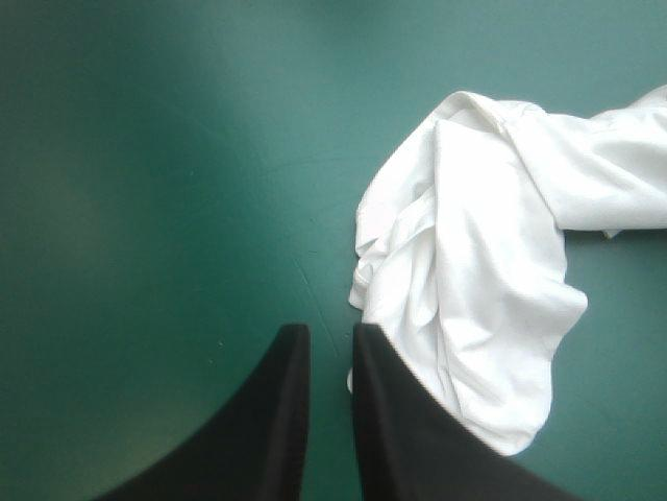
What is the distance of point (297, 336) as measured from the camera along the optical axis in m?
0.107

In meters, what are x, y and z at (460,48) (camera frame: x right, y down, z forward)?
(0.101, -0.136, 0.400)

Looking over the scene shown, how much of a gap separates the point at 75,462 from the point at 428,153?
0.325 metres

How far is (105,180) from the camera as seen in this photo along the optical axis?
0.399 metres

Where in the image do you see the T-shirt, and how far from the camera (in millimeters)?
(479, 240), 325 millimeters

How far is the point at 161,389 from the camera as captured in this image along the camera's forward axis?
35.7cm

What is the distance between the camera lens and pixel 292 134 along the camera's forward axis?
395 mm

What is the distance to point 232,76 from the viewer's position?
41.2cm

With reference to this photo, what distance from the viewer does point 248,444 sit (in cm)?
7.1

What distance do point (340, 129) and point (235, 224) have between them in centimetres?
10.7

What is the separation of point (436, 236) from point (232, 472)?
0.284 metres

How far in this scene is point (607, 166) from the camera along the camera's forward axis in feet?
1.098

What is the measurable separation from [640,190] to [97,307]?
1.235 feet

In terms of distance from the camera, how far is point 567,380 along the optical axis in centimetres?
33.6

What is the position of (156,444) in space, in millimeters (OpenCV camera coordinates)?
(-115, 147, 348)
